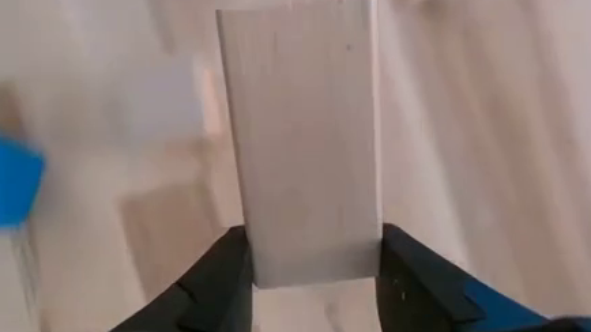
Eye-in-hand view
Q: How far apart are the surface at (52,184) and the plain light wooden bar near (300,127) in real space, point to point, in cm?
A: 14.4 cm
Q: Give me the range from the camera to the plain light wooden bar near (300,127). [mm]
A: 88 mm
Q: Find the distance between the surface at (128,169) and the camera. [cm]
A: 18.4 cm
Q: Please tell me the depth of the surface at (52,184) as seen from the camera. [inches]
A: 7.2 in
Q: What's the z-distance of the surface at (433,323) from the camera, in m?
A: 0.070 m
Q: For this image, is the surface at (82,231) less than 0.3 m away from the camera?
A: yes
